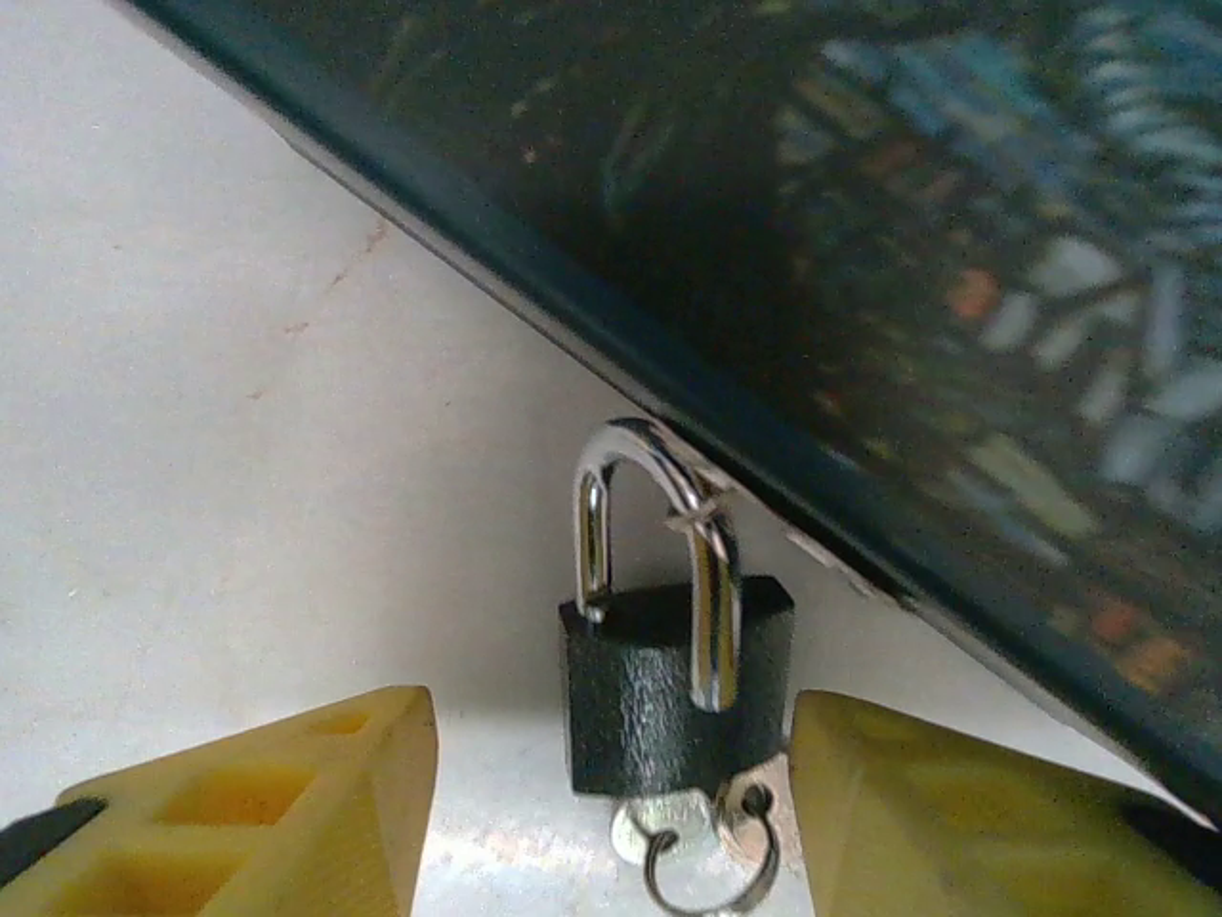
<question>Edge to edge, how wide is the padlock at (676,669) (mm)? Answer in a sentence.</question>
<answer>The estimated width of the padlock at (676,669) is 32 mm.</answer>
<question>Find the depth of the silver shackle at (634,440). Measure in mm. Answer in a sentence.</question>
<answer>Along the camera's viewing axis, the silver shackle at (634,440) is 82 mm out.</answer>
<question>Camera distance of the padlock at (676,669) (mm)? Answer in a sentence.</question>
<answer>The picture puts the padlock at (676,669) at a depth of 98 mm.</answer>
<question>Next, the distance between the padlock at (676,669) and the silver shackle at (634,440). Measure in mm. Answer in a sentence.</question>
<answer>The Euclidean distance from the padlock at (676,669) to the silver shackle at (634,440) measures 34 mm.</answer>
